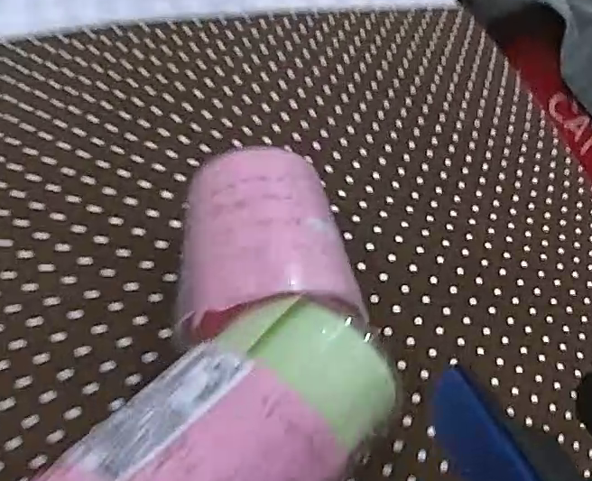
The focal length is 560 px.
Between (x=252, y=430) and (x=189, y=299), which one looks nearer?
(x=252, y=430)

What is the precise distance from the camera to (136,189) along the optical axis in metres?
0.251

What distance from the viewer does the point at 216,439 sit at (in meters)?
0.138

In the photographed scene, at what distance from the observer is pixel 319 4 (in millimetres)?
370

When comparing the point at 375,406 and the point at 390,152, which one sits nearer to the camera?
the point at 375,406

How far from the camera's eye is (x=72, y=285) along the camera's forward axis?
21.8cm

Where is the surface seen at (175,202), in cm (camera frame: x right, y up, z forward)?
(-5.5, 1.7, 25.2)

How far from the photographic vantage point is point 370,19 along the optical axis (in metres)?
0.375

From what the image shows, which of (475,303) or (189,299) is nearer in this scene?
(189,299)

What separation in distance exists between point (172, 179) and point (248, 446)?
0.153 m

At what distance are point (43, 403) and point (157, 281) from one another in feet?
0.233

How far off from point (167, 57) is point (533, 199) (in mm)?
236

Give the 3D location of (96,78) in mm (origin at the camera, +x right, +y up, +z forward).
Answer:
(-109, 90, 284)

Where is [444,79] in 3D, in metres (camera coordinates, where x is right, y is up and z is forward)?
(0.103, 0.107, 0.358)

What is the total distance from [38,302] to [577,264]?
28.5 centimetres

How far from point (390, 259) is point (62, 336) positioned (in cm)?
15.4

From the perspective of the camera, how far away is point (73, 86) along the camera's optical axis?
277mm

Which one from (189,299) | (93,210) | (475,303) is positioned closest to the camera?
(189,299)

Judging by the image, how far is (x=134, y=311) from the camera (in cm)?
22.1

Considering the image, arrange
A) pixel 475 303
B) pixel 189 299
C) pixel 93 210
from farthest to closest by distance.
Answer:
pixel 475 303 > pixel 93 210 > pixel 189 299

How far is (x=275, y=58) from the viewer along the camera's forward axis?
327 mm

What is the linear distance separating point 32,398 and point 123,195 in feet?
0.338

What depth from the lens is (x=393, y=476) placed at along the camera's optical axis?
8.31 inches
